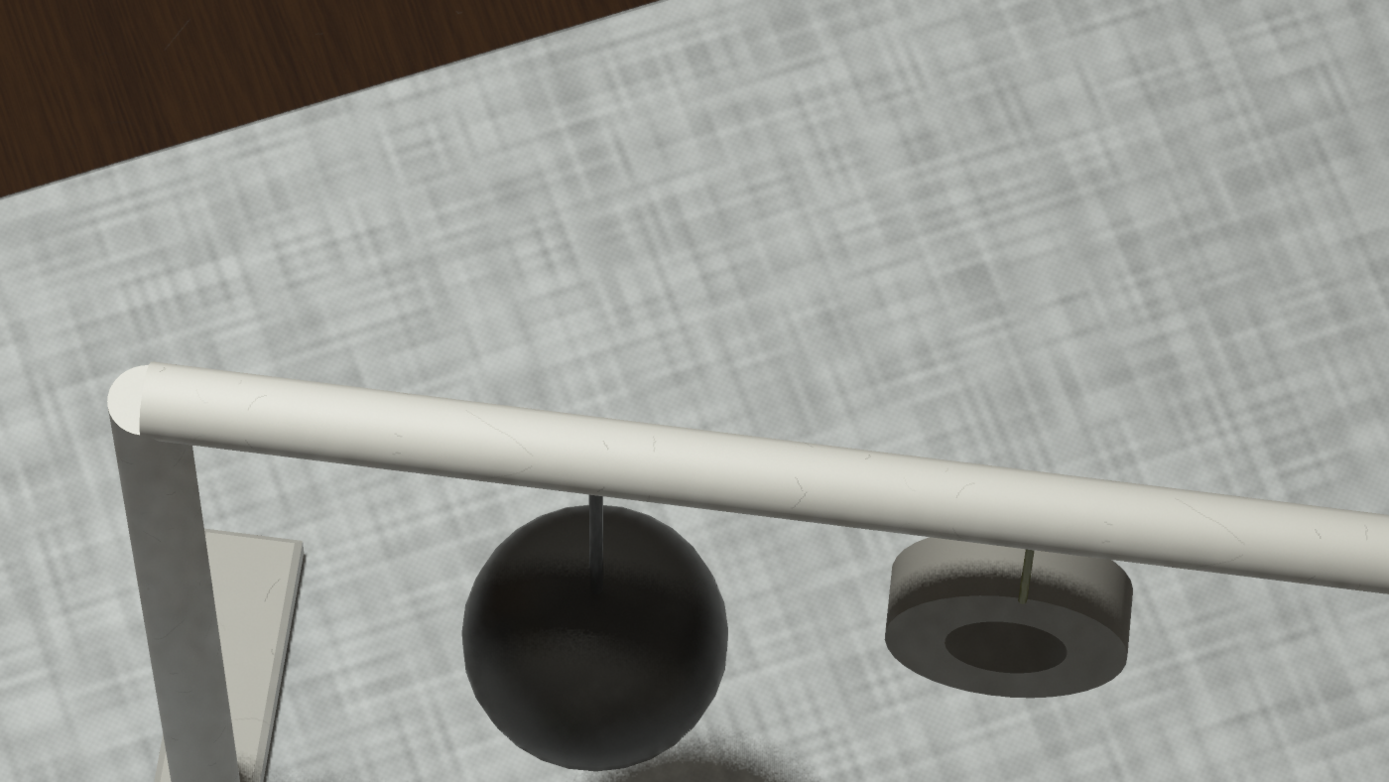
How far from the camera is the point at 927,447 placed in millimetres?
1793

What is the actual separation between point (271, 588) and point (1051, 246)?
26.0cm

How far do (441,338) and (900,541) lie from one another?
0.497 ft

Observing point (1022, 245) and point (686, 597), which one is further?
point (1022, 245)

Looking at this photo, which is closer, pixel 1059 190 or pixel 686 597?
pixel 686 597

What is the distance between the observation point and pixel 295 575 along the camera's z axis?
1.760m

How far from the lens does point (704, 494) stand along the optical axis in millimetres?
1494

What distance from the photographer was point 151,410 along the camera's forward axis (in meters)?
1.499

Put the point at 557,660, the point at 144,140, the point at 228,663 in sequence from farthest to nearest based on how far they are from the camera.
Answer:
the point at 144,140
the point at 228,663
the point at 557,660

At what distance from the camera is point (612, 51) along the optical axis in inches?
72.89

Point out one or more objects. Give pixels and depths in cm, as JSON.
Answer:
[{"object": "ball", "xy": [590, 647], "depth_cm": 157.1}]

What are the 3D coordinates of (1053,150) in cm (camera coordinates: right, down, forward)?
(10.9, -7.3, 183.8)

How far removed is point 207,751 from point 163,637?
3.07 inches

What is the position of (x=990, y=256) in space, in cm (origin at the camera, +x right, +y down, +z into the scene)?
(8.9, -4.0, 182.1)

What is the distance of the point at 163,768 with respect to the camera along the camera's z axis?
173.1 centimetres

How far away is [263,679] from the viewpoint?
1744 millimetres

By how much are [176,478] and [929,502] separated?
7.62 inches

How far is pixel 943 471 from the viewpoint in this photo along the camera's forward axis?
1492 millimetres
